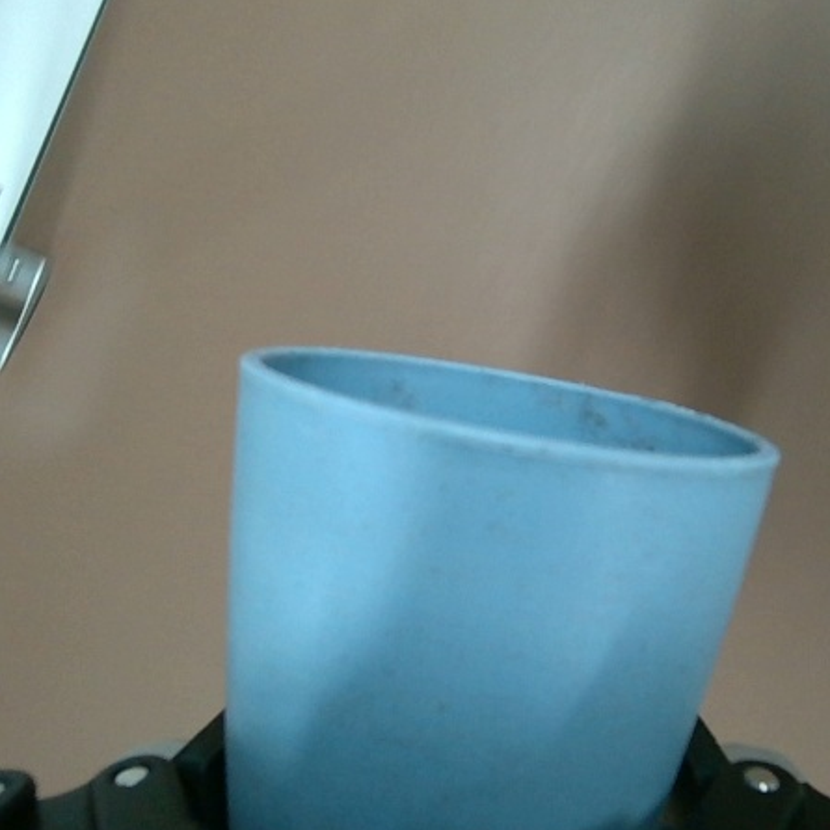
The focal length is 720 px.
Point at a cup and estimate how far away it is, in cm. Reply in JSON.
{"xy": [490, 561], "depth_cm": 8.5}
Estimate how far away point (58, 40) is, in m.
0.520
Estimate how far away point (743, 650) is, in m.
0.482
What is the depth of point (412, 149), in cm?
51.0
